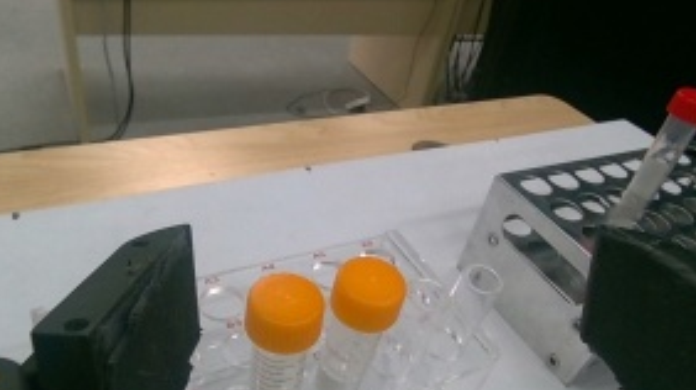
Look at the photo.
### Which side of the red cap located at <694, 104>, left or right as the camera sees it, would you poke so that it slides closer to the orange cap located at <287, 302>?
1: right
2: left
1

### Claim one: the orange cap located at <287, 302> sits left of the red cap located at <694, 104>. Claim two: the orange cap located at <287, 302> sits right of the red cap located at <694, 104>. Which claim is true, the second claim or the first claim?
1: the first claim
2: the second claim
1

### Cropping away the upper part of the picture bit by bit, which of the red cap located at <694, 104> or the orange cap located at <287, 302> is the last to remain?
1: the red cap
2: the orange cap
2

